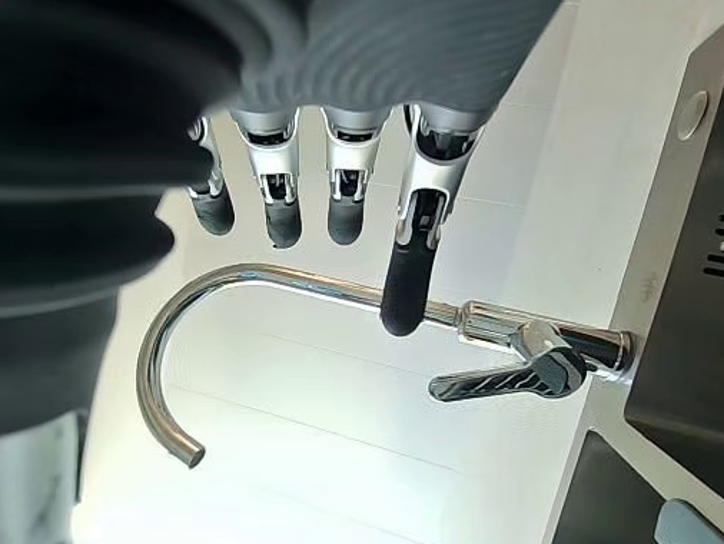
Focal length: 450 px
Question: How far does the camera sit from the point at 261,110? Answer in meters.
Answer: I'd estimate 0.088 meters.

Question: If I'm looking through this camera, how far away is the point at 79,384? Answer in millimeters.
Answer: Depth: 55 millimeters.

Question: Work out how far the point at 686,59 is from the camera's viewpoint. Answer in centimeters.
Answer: About 46.0 centimeters.

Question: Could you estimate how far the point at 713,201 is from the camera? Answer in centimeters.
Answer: Around 37.0 centimeters.

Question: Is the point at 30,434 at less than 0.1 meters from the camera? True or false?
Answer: True.

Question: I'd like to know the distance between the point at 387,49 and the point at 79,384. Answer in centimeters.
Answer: About 6.8 centimeters, straight-line.

